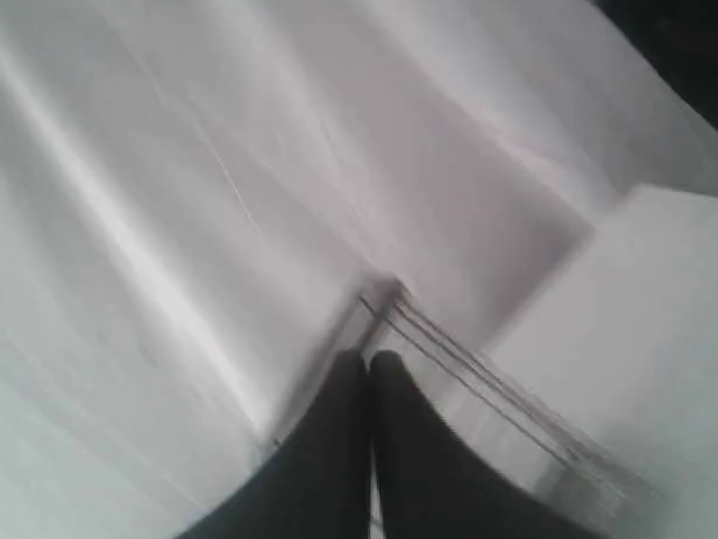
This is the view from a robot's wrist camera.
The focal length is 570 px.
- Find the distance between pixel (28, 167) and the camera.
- 0.810 meters
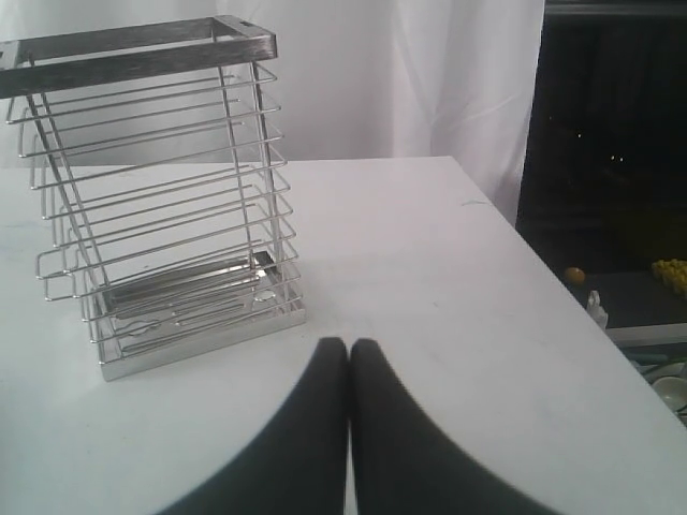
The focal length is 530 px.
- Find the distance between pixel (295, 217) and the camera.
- 0.606 meters
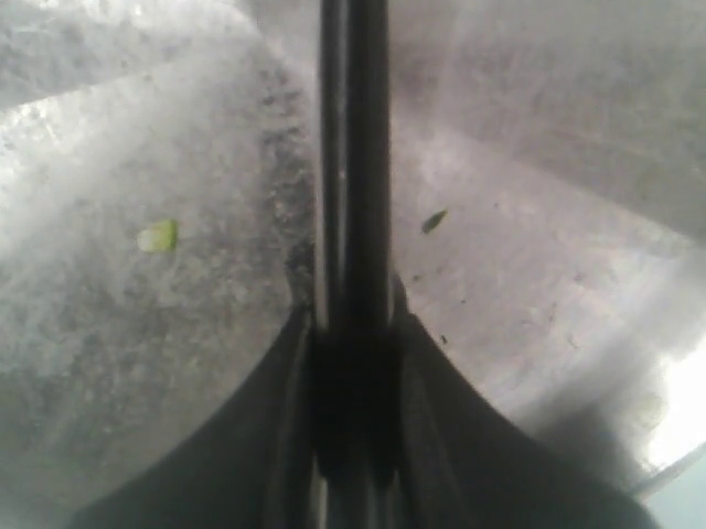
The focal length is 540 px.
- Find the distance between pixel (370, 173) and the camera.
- 0.108 meters
